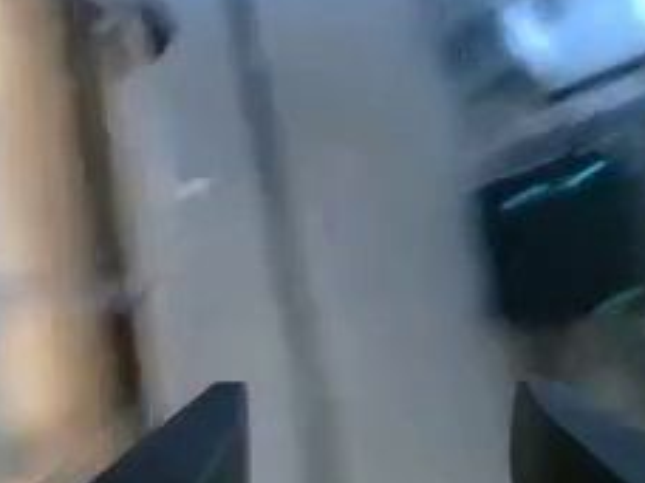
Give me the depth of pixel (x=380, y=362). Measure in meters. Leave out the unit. 2.42
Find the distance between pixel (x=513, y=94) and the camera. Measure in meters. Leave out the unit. 3.50
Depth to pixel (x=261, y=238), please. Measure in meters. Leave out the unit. 2.14
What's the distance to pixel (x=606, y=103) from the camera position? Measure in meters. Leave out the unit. 3.32
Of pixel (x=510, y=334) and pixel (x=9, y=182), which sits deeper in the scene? pixel (x=510, y=334)
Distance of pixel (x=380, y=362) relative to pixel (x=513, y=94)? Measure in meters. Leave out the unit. 1.50
